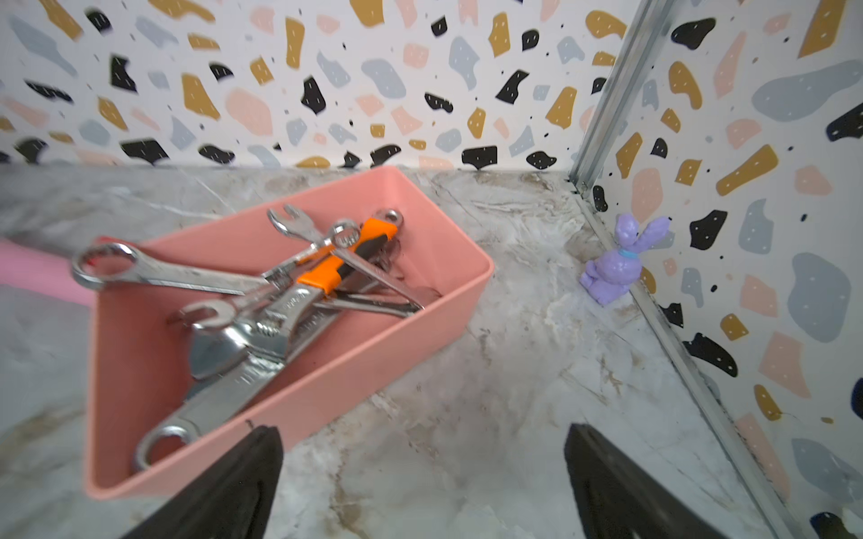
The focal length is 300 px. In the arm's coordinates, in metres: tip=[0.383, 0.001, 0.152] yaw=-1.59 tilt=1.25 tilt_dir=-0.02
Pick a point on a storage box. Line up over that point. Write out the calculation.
Storage box: at (363, 368)
Spot straight below the gripper: (422, 516)
Gap right in the picture ≈ -0.039 m
Gap up in the picture ≈ 0.062 m
Picture right, in the arm's axes = (cos(yaw), sin(yaw)) = (cos(-1.59), sin(-1.59)) = (-0.019, -1.000)
Picture up, in the arm's axes = (-sin(yaw), cos(yaw)) = (1.000, -0.019)
Move = gap right × picture right + gap up × picture up = -0.039 × (-0.019, -1.000) + 0.062 × (1.000, -0.019) = (0.063, 0.038) m
Target = tip + move = (0.383, 0.001) + (0.063, 0.038) = (0.446, 0.039) m
Distance to move = √(0.063² + 0.038²) = 0.074 m
Lined up before the move (within 0.02 m)? 0.074 ≥ 0.02, so no
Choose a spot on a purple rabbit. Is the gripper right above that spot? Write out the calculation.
Purple rabbit: at (615, 260)
Spot straight below the gripper: (422, 516)
Gap right in the picture ≈ 0.172 m
Gap up in the picture ≈ 0.168 m
Picture right, in the arm's axes = (cos(yaw), sin(yaw)) = (cos(-1.59), sin(-1.59)) = (-0.019, -1.000)
Picture up, in the arm's axes = (-sin(yaw), cos(yaw)) = (1.000, -0.019)
Move = gap right × picture right + gap up × picture up = 0.172 × (-0.019, -1.000) + 0.168 × (1.000, -0.019) = (0.165, -0.175) m
Target = tip + move = (0.383, 0.001) + (0.165, -0.175) = (0.548, -0.174) m
Distance to move = √(0.165² + (-0.175)²) = 0.241 m
Lined up (within 0.02 m)? 0.241 ≥ 0.02, so no
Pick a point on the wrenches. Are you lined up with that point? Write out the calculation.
Wrenches: at (253, 327)
Spot straight below the gripper: (422, 516)
Gap right in the picture ≈ -0.114 m
Gap up in the picture ≈ 0.083 m
Picture right, in the arm's axes = (cos(yaw), sin(yaw)) = (cos(-1.59), sin(-1.59)) = (-0.019, -1.000)
Picture up, in the arm's axes = (-sin(yaw), cos(yaw)) = (1.000, -0.019)
Move = gap right × picture right + gap up × picture up = -0.114 × (-0.019, -1.000) + 0.083 × (1.000, -0.019) = (0.085, 0.112) m
Target = tip + move = (0.383, 0.001) + (0.085, 0.112) = (0.468, 0.113) m
Distance to move = √(0.085² + 0.112²) = 0.141 m
Lined up (within 0.02 m)? 0.141 ≥ 0.02, so no
